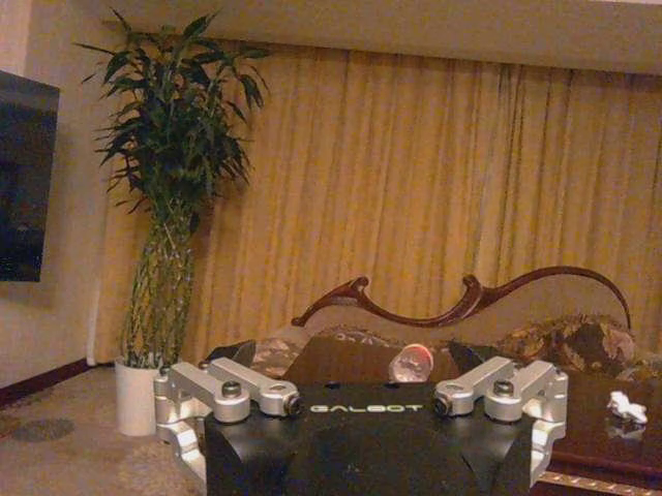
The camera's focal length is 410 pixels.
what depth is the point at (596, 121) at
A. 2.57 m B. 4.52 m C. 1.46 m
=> A
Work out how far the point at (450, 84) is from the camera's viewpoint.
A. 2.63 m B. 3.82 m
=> A
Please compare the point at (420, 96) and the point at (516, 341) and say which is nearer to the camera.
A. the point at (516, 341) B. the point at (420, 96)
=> A
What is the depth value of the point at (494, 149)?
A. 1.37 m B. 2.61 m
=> B
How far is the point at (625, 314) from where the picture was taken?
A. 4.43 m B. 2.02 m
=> B
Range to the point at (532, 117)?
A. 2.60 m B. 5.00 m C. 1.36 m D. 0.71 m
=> A
